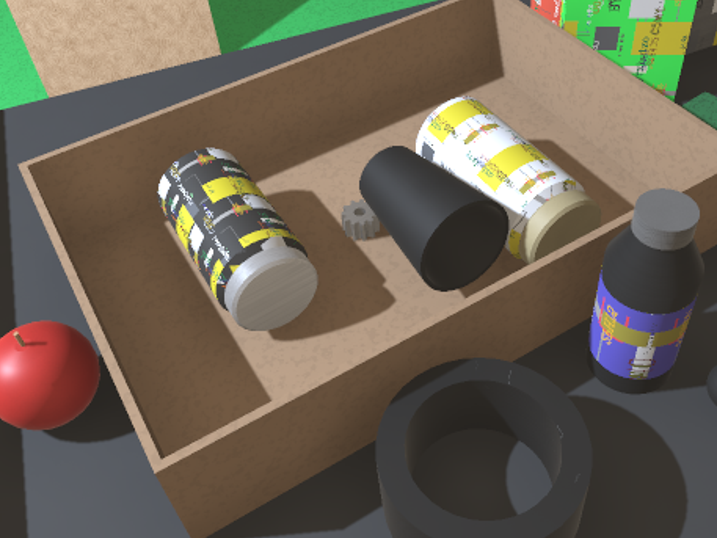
Input: Taking depth into account, what's the distance between the bottle at <645, 294> and the spot at <494, 35>, in meters?
Output: 0.331 m
Input: what depth is the bottle at <645, 294> at
In meters, please.
Output: 0.396 m
Input: Which has the larger depth value, the spot at <322, 215> or the spot at <264, 524>?
Output: the spot at <322, 215>
Input: Estimate the true distance between the jar at <237, 240> and the spot at <607, 181>. In meters, please.
Output: 0.272 m
Input: Range to the spot at <607, 181>, in meters?
Output: 0.572 m
